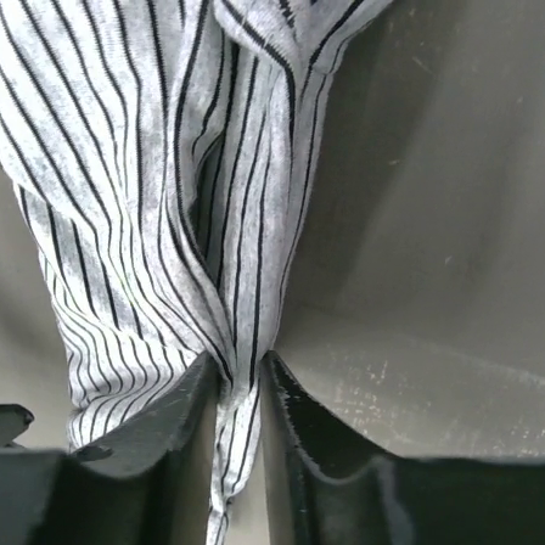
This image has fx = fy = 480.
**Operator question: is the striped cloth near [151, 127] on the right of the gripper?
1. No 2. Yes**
1.

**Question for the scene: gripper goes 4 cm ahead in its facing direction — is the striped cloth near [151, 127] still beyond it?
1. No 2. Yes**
1.

